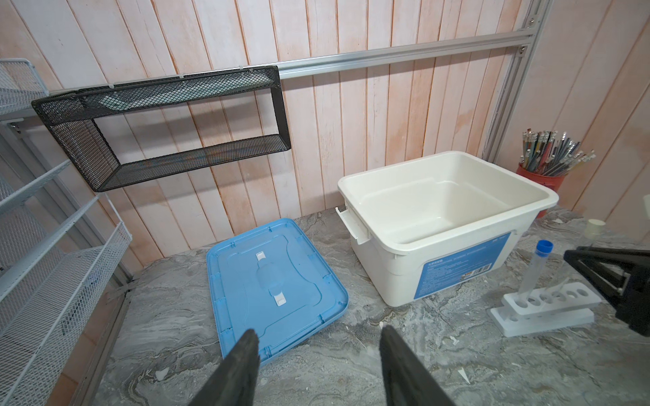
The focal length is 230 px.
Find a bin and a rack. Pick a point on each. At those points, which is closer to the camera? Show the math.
Bin: at (438, 215), depth ≈ 61.5 cm
Rack: at (68, 112), depth ≈ 31.7 cm
Compare the depths: 31.7 < 61.5
Closer: rack
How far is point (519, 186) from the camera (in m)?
0.430
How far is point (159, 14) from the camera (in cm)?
40.7
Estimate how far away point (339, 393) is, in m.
0.340
